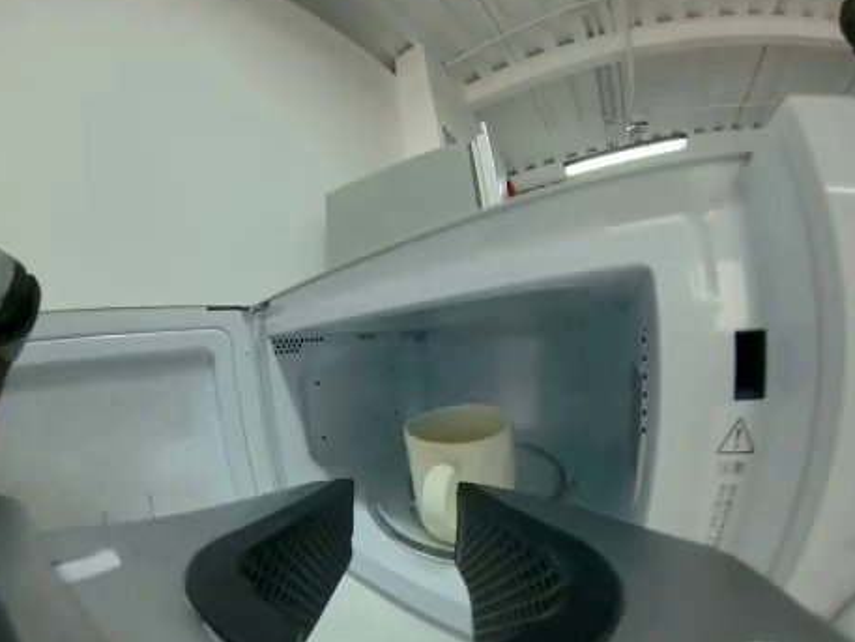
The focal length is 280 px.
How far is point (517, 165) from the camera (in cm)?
269.6
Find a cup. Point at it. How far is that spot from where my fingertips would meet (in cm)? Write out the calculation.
Where the fingertips would meet: pixel (390, 485), depth ≈ 10.7 cm
Cup: pixel (436, 450), depth ≈ 17.6 cm
Forward = object depth - fingertip depth = 17.6 - 10.7 = 6.9 cm
Right of the fingertips ≈ 2.6 cm
Down from the fingertips ≈ 1.0 cm
Straight-line distance = √(forward² + right² + down²) = √(6.9² + 2.6² + 1.0²) = 7.4 cm
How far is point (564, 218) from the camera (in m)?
0.088
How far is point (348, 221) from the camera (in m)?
0.790
